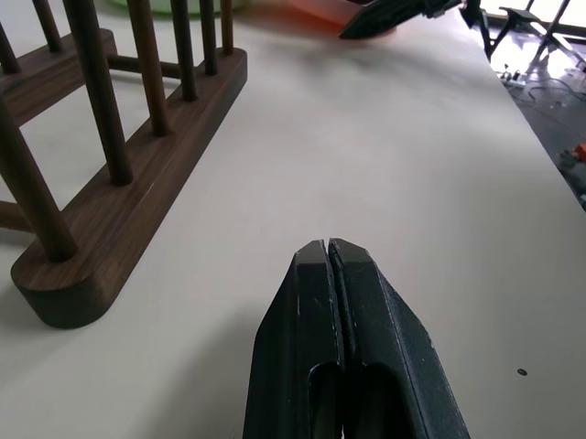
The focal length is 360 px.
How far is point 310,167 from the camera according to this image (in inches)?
7.37

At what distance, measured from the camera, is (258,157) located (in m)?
0.190

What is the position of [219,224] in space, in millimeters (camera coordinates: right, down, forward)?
(-31, 1, 152)

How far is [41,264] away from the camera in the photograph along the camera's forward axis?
0.336ft

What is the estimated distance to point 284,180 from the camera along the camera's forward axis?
0.178 metres

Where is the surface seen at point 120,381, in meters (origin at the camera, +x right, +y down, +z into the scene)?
(-0.049, 0.046, 0.101)

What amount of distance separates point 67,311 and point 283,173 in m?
0.111

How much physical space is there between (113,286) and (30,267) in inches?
0.91

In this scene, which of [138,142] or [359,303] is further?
[138,142]

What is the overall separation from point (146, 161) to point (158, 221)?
0.081 ft

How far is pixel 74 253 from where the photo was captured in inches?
4.17

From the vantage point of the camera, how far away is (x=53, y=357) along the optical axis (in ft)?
0.343

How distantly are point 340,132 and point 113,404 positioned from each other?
176mm

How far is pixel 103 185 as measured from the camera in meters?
0.130

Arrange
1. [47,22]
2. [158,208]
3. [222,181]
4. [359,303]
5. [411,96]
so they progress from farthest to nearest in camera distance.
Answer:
[411,96] > [47,22] > [222,181] > [158,208] > [359,303]

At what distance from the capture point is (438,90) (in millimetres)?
279

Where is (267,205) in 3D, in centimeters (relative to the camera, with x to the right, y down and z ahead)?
(-1.2, -0.7, 16.3)

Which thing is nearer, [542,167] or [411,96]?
[542,167]

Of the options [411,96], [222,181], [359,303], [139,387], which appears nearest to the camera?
[359,303]

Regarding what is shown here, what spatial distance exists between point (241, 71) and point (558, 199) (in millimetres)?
200

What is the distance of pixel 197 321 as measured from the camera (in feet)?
0.385

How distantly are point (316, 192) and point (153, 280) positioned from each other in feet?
0.271

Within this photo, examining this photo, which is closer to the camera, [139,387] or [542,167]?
[139,387]
